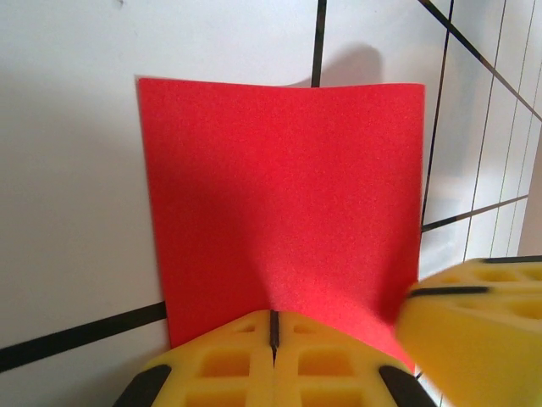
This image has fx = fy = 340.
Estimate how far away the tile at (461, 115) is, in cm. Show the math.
Actual span ≈ 9.5 cm
Opposite edges: (447, 217), (471, 54)
Span in the image = √((471 − 447)² + (217 − 54)²) = 165 px
Distance from the camera = focal length × actual span / span in the image = 340 × 9.5 / 165 = 19.6 cm
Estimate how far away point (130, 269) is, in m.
0.065
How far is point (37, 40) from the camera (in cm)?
4.9
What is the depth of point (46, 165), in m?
0.052
